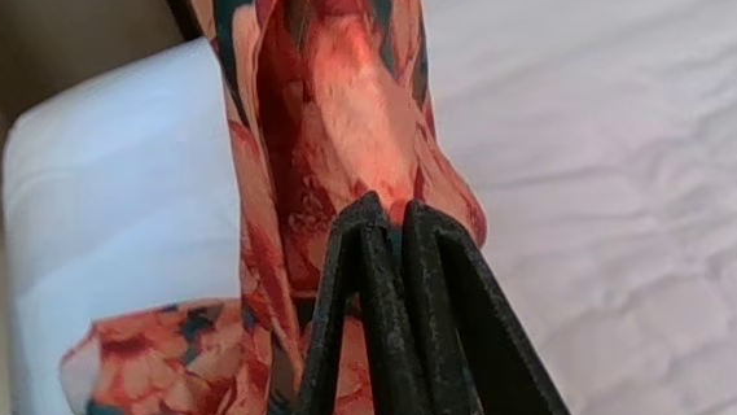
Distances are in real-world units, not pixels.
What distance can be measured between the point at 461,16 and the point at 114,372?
1.586ft

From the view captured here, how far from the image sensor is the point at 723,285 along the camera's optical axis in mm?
642

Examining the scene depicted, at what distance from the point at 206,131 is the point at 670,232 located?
439 mm

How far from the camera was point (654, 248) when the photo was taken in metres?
0.673

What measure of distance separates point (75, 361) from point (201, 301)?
12.1 centimetres

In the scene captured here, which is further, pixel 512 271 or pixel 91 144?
pixel 91 144

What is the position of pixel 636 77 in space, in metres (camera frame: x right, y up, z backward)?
(0.243, 0.118, -0.775)

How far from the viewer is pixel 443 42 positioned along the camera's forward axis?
0.839 m

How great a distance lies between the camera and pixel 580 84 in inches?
30.78

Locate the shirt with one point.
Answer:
(319, 48)

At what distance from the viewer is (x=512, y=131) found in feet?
2.502

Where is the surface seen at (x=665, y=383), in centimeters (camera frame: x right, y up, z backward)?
(21.3, -12.7, -60.2)

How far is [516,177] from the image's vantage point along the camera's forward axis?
73.4cm

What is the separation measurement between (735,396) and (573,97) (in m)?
0.306

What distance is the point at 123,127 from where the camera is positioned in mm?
858

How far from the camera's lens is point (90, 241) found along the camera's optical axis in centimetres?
77.9
